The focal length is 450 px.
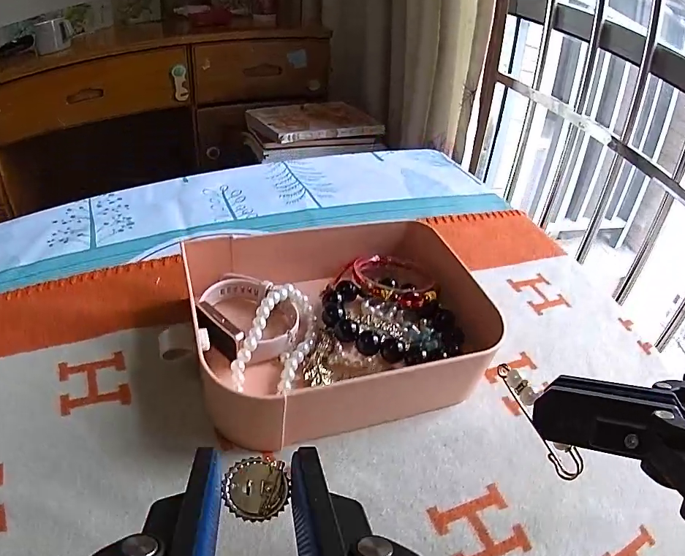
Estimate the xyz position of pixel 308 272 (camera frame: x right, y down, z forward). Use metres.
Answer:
(-0.025, -0.004, 0.326)

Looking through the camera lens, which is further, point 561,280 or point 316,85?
point 316,85

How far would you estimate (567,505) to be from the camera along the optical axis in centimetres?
21.5

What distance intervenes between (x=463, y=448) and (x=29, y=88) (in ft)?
3.474

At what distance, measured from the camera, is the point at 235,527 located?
0.186m

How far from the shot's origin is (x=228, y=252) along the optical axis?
29.0cm

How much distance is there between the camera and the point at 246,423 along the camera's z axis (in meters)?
0.205

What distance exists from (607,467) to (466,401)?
0.366ft

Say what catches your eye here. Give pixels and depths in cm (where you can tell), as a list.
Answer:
- wooden desk [104,103]: 87.5 cm
- round gold brooch [257,488]: 11.4 cm
- pink jewelry box [368,399]: 22.2 cm
- pearl bracelet [273,329]
- barred window [653,96]

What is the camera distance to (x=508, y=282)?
368 millimetres

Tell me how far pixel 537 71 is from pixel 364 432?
2.785ft

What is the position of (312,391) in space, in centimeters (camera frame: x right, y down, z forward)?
(-1.3, 5.2, 20.1)

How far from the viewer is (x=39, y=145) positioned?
1.023 metres

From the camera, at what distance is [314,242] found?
1.019 feet

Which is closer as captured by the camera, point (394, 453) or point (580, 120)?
point (394, 453)

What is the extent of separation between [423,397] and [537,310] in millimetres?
160

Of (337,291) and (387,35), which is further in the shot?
(387,35)

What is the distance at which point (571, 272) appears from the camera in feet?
1.297
